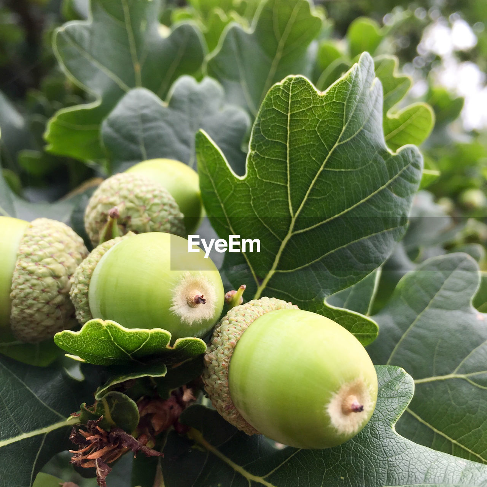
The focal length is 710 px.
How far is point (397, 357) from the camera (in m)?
0.11
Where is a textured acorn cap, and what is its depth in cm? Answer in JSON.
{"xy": [226, 351], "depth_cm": 9.1}
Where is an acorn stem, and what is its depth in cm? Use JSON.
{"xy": [111, 226], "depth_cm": 10.1}
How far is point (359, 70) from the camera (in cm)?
9.4
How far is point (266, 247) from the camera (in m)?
0.10
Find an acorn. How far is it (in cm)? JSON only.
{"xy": [288, 375], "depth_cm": 8.3}
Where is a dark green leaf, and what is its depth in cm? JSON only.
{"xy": [311, 190], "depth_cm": 10.0}
